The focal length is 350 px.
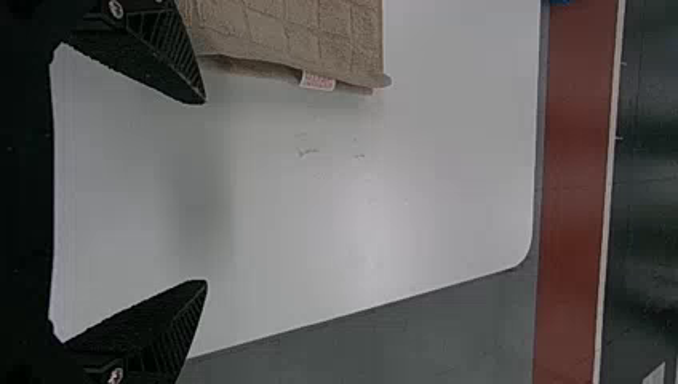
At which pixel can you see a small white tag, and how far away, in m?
[317, 80], 0.261 m

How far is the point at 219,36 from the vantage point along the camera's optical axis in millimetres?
220

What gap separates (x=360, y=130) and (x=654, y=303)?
13.548ft

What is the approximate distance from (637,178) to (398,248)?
3324mm

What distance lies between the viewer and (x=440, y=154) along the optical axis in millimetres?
348

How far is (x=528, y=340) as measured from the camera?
201.5 cm

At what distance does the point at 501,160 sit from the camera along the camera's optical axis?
15.80 inches

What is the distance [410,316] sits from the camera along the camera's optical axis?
1.453 metres

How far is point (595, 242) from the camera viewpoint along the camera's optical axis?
241.8 centimetres

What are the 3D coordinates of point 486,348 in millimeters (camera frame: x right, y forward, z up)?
(736, 1778, -812)

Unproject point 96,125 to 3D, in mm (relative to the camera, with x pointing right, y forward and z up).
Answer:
(-142, 197, 37)

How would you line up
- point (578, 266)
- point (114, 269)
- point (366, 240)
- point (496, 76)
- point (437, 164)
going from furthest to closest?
point (578, 266) > point (496, 76) > point (437, 164) > point (366, 240) > point (114, 269)

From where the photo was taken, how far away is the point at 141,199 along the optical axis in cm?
21.2

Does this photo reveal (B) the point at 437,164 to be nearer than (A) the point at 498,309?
Yes

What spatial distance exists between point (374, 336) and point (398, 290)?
3.725ft

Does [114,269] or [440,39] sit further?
[440,39]

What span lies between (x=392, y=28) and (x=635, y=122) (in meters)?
3.242

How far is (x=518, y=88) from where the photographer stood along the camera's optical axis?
41.1cm
